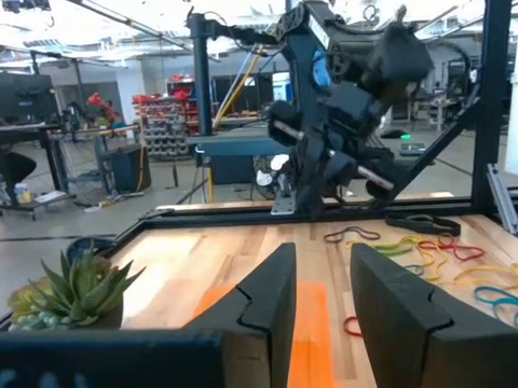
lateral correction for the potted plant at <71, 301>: left
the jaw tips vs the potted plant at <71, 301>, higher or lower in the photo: higher
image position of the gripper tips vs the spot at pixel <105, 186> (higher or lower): lower
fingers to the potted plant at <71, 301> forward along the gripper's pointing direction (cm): 18.0
